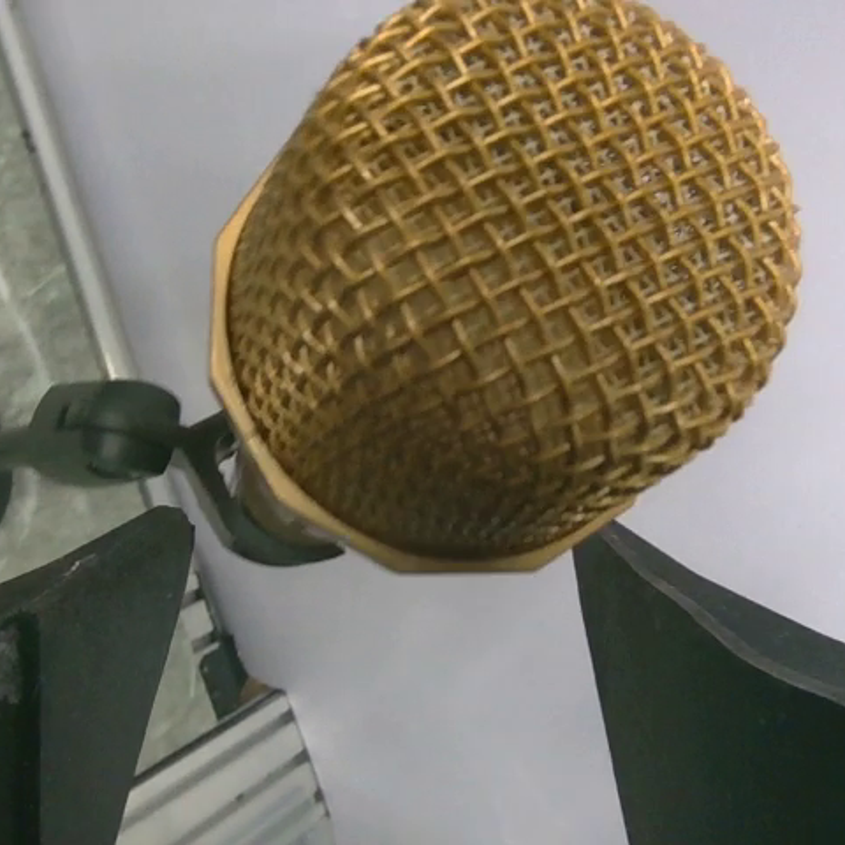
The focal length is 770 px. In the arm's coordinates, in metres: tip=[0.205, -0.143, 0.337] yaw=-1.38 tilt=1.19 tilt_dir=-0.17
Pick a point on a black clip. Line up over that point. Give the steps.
Black clip: at (236, 502)
Where the gripper would land: (283, 521)
Offset right in the image: about -0.013 m
Offset up in the image: about 0.003 m
Image right, in the arm's axes = (cos(yaw), sin(yaw)) = (cos(-1.38), sin(-1.38)) = (0.190, -0.982)
Image up, in the arm's axes = (-sin(yaw), cos(yaw)) = (0.982, 0.190)
Move = offset right * image right + offset up * image up = -0.013 * (0.190, -0.982) + 0.003 * (0.982, 0.190) = (0.000, 0.013) m
New position = tip + move = (0.205, -0.143) + (0.000, 0.013) = (0.205, -0.130) m
Distance to move = sqrt(0.000^2 + 0.013^2) = 0.013 m
Lined up before the move (within 0.02 m)? 0.013 < 0.02, so yes
